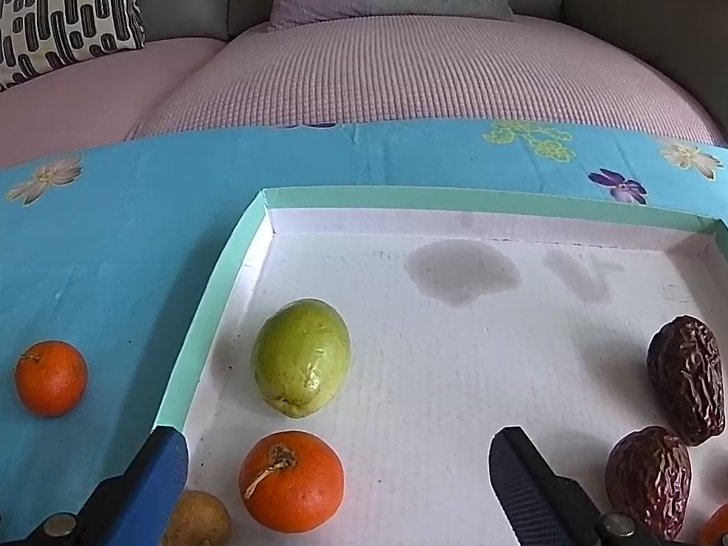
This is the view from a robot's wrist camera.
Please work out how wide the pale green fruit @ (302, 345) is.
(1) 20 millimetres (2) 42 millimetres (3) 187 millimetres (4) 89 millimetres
2
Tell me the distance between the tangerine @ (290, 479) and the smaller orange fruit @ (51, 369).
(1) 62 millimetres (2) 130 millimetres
2
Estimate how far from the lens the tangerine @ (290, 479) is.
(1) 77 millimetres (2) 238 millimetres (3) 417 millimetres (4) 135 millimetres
4
